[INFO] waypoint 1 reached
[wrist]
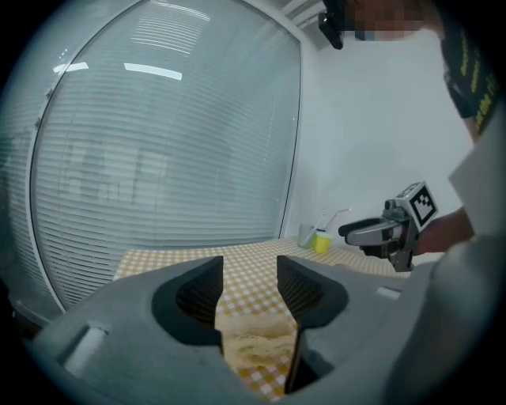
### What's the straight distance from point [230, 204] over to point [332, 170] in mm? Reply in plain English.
Taking depth into account, point [230, 204] and point [332, 170] are 567 millimetres apart.

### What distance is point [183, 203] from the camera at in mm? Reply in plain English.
The image puts point [183, 203] at a depth of 352 millimetres.

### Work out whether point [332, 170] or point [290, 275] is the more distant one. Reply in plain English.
Measured from the camera, the farther of point [332, 170] and point [290, 275] is point [332, 170].

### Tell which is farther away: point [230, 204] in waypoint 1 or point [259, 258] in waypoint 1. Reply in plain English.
Comparing how far point [230, 204] in waypoint 1 and point [259, 258] in waypoint 1 are from the camera, the farther is point [230, 204] in waypoint 1.

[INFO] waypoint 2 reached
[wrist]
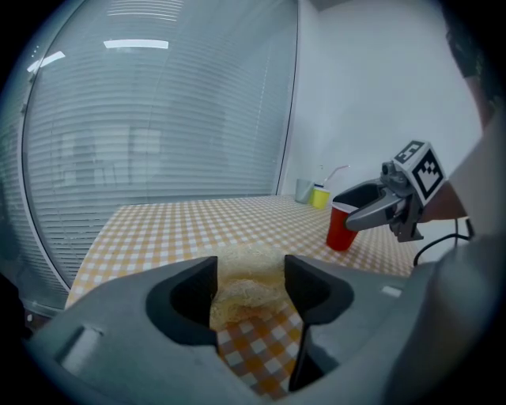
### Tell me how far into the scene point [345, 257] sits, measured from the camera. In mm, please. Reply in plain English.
From the lens, point [345, 257] is about 176 millimetres away.

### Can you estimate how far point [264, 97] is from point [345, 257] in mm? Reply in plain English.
Point [345, 257] and point [264, 97] are 606 millimetres apart.

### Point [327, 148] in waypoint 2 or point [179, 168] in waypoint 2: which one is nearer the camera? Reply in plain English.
Depth-wise, of point [327, 148] in waypoint 2 and point [179, 168] in waypoint 2, the nearer is point [179, 168] in waypoint 2.

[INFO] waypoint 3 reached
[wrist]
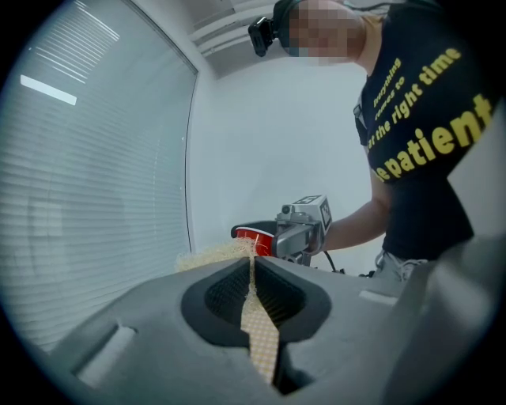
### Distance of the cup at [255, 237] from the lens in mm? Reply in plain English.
The range from the camera to the cup at [255, 237] is 150 millimetres.

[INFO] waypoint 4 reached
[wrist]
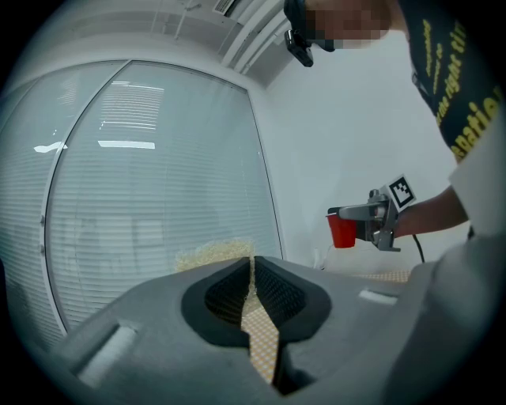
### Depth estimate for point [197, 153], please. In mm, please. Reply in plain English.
The camera is separated from point [197, 153] by 509 millimetres.

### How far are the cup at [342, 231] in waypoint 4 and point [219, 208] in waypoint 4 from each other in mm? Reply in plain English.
Between the cup at [342, 231] in waypoint 4 and point [219, 208] in waypoint 4, the distance is 447 millimetres.

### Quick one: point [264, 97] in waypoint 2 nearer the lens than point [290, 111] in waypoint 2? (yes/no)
Yes.

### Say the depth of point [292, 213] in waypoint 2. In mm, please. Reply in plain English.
Along the camera's viewing axis, point [292, 213] in waypoint 2 is 368 millimetres out.

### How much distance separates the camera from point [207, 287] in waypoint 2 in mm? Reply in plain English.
Point [207, 287] in waypoint 2 appears at a camera distance of 69 millimetres.

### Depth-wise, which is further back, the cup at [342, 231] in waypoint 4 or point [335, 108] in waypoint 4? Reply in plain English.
Between point [335, 108] in waypoint 4 and the cup at [342, 231] in waypoint 4, the one that lies farther from the camera is point [335, 108] in waypoint 4.

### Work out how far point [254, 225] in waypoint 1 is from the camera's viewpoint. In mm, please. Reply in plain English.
Point [254, 225] in waypoint 1 is at a depth of 532 millimetres.

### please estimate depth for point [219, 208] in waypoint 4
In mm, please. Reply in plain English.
The image puts point [219, 208] in waypoint 4 at a depth of 511 millimetres.

